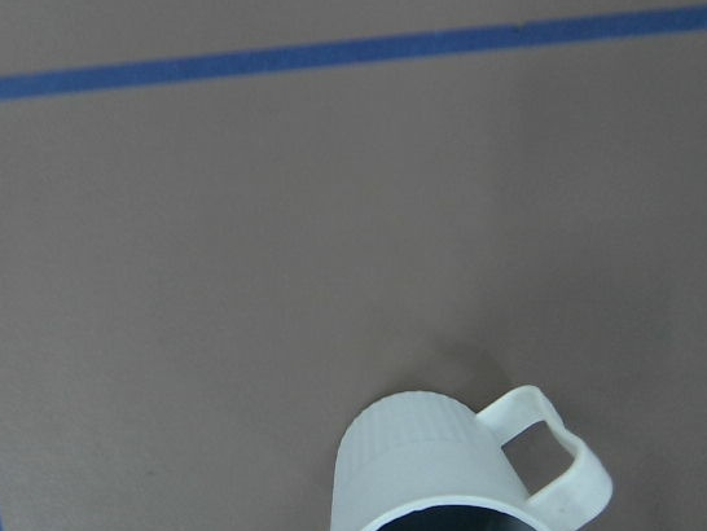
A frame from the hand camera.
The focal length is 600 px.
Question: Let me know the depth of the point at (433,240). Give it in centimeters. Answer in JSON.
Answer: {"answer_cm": 27.0}

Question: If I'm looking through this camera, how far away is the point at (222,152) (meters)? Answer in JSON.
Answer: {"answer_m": 0.263}

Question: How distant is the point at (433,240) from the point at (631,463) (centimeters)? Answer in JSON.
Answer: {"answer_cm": 14.2}

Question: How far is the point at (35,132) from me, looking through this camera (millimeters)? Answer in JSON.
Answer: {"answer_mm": 261}

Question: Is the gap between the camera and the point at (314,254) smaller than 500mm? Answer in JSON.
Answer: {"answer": true}

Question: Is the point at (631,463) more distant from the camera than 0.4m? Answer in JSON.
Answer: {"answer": false}

